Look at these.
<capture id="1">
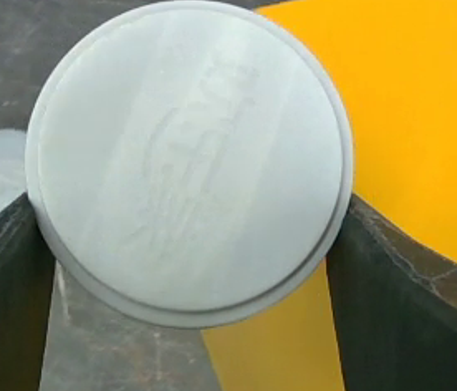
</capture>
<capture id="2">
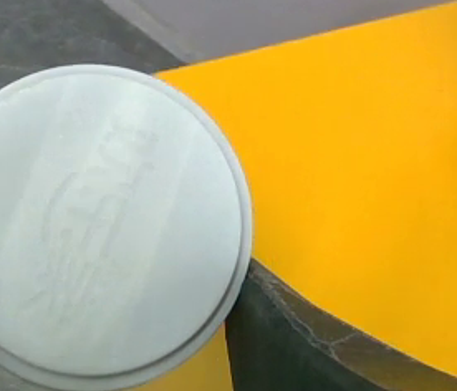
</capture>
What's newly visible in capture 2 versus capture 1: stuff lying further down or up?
up
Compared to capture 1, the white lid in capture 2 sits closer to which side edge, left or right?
left
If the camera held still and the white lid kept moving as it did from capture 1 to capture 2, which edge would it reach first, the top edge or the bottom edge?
the bottom edge
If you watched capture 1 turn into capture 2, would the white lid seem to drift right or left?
left
